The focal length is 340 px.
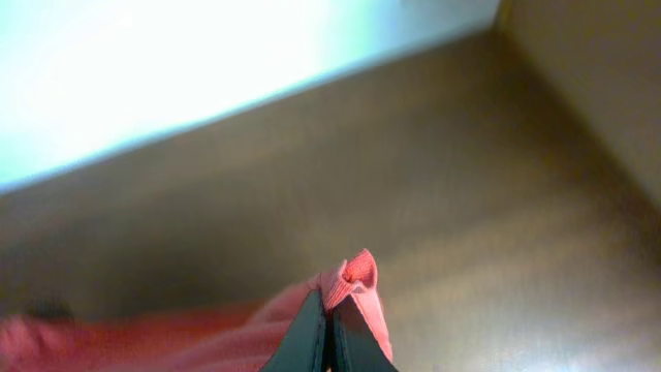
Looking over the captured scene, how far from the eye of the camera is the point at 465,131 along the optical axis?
0.628 m

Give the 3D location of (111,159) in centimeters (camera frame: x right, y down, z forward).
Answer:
(-46.9, -5.4, 72.0)

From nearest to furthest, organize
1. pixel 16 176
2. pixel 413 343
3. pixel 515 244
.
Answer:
pixel 413 343, pixel 515 244, pixel 16 176

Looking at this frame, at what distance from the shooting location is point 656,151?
51.7cm

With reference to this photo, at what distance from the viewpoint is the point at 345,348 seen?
0.061m

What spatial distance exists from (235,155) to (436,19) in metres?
0.511

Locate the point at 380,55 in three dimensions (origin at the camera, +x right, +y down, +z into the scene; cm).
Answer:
(11.8, -28.7, 74.2)

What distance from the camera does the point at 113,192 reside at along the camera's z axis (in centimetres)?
68.2

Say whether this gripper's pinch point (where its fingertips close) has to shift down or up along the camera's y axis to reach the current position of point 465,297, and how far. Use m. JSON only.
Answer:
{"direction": "down", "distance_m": 0.135}

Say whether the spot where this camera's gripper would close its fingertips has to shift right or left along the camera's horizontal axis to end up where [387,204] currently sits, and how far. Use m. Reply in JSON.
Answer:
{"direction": "right", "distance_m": 0.106}

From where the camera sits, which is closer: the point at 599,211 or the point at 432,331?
the point at 432,331

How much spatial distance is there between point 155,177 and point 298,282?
1.237ft

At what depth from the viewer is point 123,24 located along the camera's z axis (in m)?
0.535

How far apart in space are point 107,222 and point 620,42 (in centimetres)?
94.9

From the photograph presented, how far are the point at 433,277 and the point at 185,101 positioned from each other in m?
0.587

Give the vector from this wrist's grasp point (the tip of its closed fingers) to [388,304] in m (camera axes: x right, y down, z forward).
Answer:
(0.095, 0.150, 0.422)

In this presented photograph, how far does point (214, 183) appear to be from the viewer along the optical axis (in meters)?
0.657

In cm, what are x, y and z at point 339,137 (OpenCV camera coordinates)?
(2.3, -9.2, 66.1)

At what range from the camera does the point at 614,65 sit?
1.775 feet

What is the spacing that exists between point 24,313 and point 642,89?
1098 mm

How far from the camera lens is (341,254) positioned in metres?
0.560

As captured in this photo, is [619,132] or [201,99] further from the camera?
[201,99]

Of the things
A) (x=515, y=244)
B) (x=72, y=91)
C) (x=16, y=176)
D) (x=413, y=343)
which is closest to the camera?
(x=413, y=343)

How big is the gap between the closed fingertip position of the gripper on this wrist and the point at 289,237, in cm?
50.0

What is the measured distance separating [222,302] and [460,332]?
1.228 ft

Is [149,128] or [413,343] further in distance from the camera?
[149,128]

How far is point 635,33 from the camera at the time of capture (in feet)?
1.644
